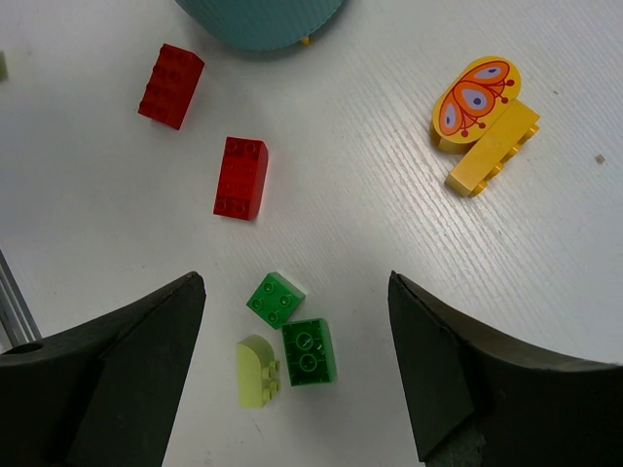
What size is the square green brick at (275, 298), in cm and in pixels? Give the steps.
Physical size ≈ 3.4 cm
Edge pixels: (261, 317), (289, 282)
Size in the image = √((289 − 261)² + (317 − 282)²) = 45 px
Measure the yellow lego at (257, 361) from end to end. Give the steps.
Physical size ≈ 5.3 cm
Edge pixels: (256, 335), (259, 406)
Size in the image = √((259 − 256)² + (406 − 335)²) = 71 px
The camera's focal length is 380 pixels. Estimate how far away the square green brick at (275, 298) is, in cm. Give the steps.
Depth = focal length × physical size / size in the image = 380 × 3.4 / 45 = 28.7 cm
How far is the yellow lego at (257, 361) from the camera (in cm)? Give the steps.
Depth = focal length × physical size / size in the image = 380 × 5.3 / 71 = 28.4 cm
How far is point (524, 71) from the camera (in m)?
0.271
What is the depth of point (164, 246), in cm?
33.7
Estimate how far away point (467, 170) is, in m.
0.250
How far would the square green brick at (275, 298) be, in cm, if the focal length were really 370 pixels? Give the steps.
Depth = focal length × physical size / size in the image = 370 × 3.4 / 45 = 28.0 cm
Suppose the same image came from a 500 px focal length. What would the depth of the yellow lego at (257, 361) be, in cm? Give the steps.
Depth = focal length × physical size / size in the image = 500 × 5.3 / 71 = 37.3 cm
